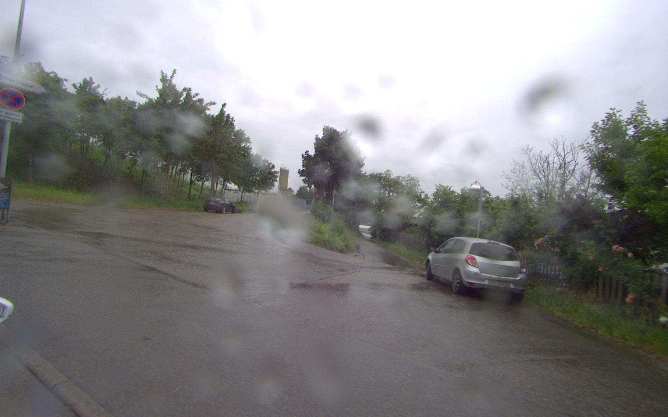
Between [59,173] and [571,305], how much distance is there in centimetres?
4662

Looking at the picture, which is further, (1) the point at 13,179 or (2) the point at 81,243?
(1) the point at 13,179

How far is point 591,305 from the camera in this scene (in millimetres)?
7639

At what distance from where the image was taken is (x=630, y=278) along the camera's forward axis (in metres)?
7.06

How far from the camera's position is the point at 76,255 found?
703 centimetres

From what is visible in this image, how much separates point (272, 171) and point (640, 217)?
5480 cm

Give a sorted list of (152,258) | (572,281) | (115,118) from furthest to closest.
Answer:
(115,118) > (572,281) > (152,258)

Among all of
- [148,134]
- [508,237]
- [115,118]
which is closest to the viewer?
[508,237]

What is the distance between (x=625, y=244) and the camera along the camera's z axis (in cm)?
800

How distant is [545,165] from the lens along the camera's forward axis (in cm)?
2164

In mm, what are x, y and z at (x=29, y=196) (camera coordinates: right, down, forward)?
(-17830, -1175, 20024)

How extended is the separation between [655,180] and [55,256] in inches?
516

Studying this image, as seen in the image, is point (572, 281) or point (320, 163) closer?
point (572, 281)

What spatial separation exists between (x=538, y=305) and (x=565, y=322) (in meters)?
1.15

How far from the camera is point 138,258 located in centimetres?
767

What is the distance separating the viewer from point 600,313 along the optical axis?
6.88 m

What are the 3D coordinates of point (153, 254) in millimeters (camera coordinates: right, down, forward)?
(-4442, 851, 8370)

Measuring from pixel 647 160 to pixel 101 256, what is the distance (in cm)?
1280

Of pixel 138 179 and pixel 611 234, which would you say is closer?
pixel 611 234

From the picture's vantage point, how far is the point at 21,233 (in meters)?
8.87

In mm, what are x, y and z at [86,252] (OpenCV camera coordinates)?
(-5535, 733, 7634)

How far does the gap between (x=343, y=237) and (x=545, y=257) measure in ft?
39.4

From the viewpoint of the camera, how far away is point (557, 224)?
9.06 metres
